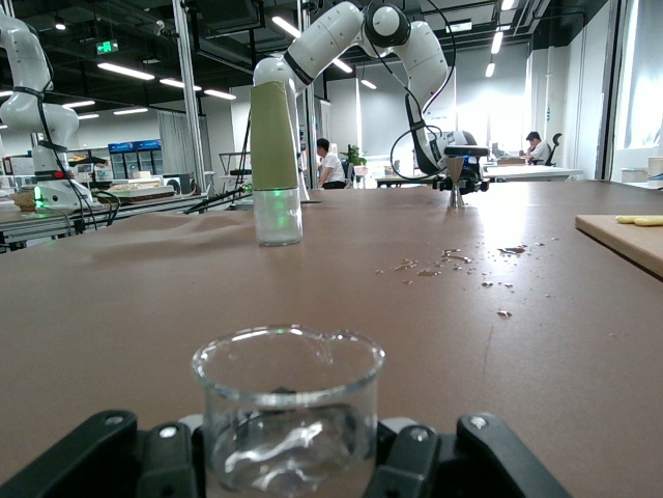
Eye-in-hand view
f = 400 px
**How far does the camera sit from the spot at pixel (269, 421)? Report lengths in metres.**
I'd say 0.10 m.

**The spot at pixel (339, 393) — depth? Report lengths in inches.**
Approximately 4 in.

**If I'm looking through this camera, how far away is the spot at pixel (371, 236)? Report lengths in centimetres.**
64 cm, roughly.

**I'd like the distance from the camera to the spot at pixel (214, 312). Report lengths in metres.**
It's roughly 0.33 m from the lens.

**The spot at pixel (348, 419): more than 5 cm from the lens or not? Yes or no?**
Yes.

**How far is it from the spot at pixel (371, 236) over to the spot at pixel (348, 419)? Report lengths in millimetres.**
Estimated: 536 mm.

